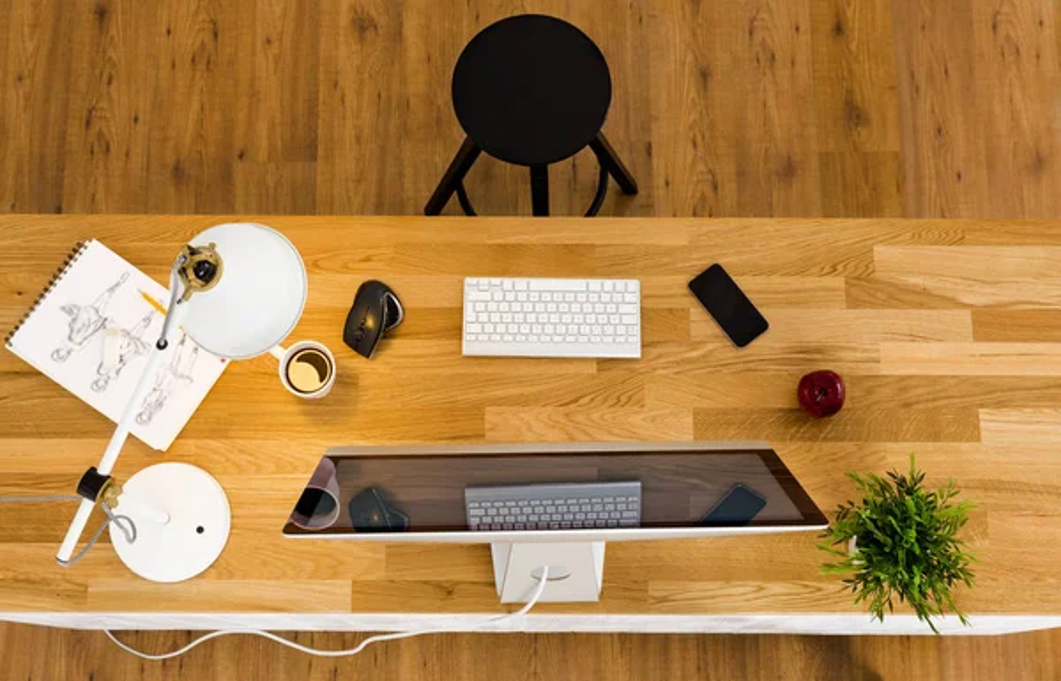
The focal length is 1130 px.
How far does the monitor stand lie from the point of view of this shot? [m] Roughly is fine.
Answer:
1.7 meters
What is the direct line distance between the monitor stand at (561, 568) and the point at (600, 275)? [m] Roughly is fine.
Answer:
0.5 meters
Check whether the distance from the camera to the point at (529, 575) exceeds 4.2 meters. Yes or no?
Answer:
no
